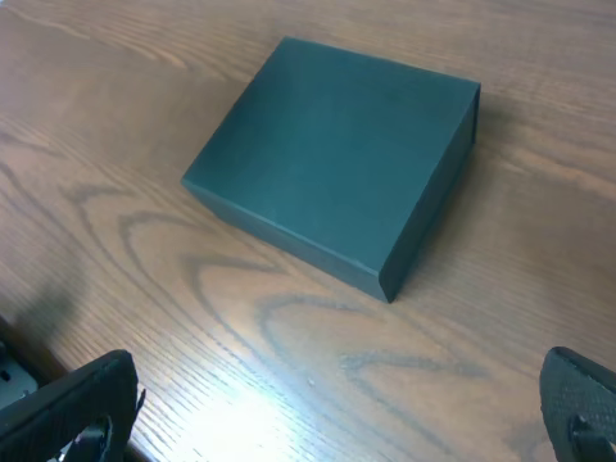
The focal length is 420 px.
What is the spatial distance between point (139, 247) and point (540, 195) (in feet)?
1.342

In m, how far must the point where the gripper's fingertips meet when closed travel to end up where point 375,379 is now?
0.263

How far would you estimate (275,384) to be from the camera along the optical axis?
362 millimetres

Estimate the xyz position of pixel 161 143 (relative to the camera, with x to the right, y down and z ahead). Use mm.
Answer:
(-180, -108, 522)

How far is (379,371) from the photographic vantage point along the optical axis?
1.115 feet

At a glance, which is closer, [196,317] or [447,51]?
[196,317]

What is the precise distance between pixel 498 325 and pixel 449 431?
91mm

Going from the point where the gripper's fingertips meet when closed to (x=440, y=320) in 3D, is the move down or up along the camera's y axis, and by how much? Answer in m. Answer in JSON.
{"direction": "down", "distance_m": 0.040}

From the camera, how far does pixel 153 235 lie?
467mm

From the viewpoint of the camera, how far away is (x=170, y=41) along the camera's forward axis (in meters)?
0.600

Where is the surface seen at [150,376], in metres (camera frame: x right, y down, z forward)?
(-0.147, 0.137, 0.400)

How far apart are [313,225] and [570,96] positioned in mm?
287

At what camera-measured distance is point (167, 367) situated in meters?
0.399

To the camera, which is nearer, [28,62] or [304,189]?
[304,189]

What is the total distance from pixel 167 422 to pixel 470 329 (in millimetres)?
276

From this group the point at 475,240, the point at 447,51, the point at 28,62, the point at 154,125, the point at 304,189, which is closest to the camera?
the point at 304,189

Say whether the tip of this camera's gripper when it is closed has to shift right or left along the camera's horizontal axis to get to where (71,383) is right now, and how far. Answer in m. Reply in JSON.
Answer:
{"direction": "left", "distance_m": 0.049}

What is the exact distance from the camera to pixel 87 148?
559 millimetres

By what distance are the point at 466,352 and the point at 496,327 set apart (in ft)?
0.102

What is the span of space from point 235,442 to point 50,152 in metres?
0.461

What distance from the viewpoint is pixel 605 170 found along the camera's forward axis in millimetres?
348

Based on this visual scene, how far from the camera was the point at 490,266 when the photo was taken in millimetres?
346

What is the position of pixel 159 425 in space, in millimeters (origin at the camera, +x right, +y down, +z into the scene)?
(-132, 174, 378)

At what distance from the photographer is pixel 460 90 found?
1.069ft

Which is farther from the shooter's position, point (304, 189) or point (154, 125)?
point (154, 125)

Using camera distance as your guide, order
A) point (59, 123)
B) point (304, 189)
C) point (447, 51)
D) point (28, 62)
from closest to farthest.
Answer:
point (304, 189) → point (447, 51) → point (59, 123) → point (28, 62)

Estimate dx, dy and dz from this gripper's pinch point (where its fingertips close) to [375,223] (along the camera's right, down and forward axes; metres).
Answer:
(0.044, -0.040, 0.208)
